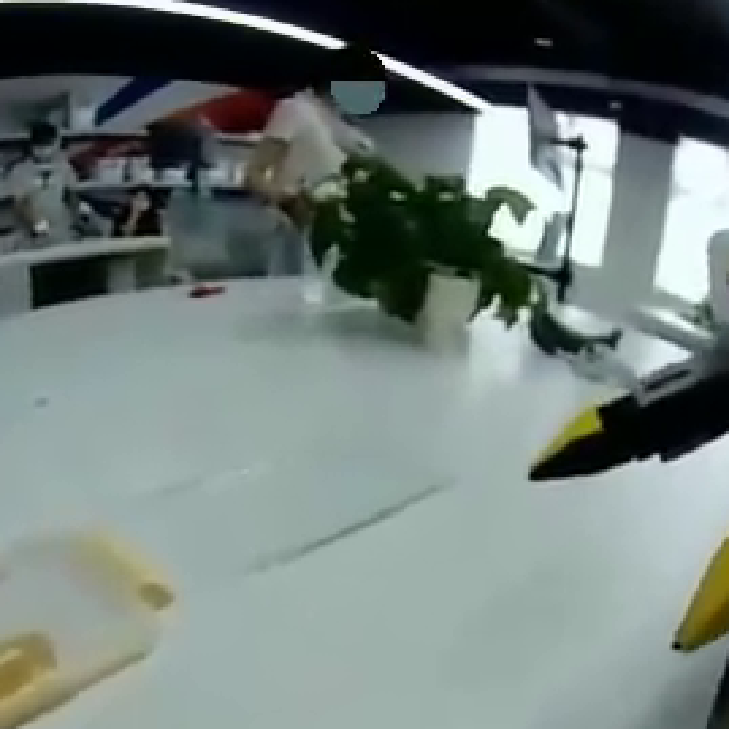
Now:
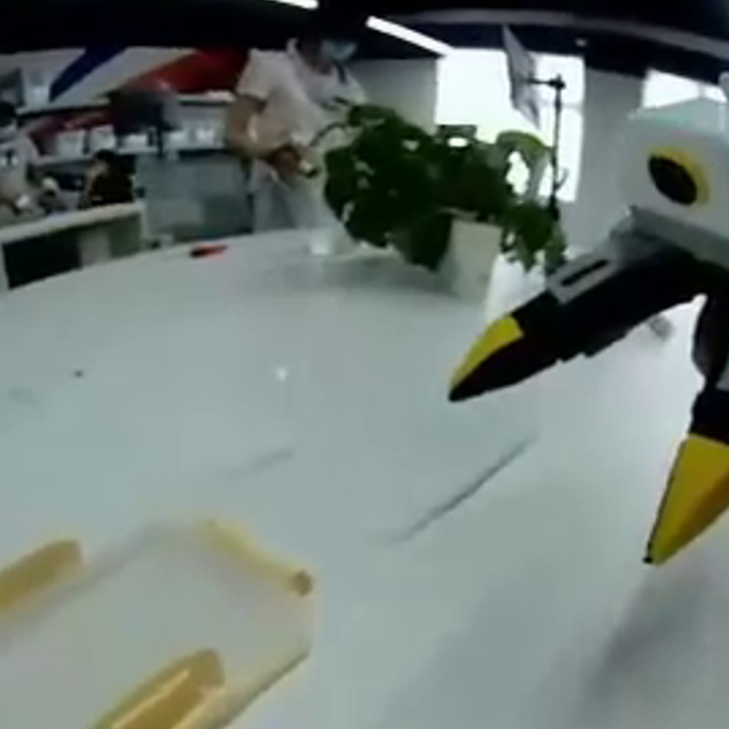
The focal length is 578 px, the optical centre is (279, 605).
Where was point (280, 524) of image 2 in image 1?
[168, 544]
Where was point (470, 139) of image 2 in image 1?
[458, 193]
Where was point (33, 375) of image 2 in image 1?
[10, 396]
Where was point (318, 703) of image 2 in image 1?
[143, 696]
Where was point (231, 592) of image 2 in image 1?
[103, 597]
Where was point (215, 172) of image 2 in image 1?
[245, 212]
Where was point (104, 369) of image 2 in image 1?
[70, 397]
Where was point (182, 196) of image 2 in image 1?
[211, 233]
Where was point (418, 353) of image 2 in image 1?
[366, 400]
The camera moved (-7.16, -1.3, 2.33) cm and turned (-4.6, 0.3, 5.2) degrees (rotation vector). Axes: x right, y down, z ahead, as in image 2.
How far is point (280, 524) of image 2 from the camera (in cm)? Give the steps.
Same point in image 1: (168, 544)
Lens distortion: small
Without the rotation = (168, 544) rotated by (4.6, -0.3, -5.2) degrees = (156, 507)
Parallax in x = 156 - 280 = -124 px
Pixels from centre = 156 - 279 = -123 px
Depth = (focal length · move right - pixels from centre · move ahead) / parallax = (578 · (-7.16) - (-123) · 2.33) / (-124) = (-4138.48 - (-286.59)) / (-124) = -3851.89 / (-124) = 31.1 cm
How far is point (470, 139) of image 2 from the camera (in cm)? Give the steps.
Same point in image 1: (458, 193)
Lens distortion: too large to triangulate
Depth by eye ≈ 58.6 cm
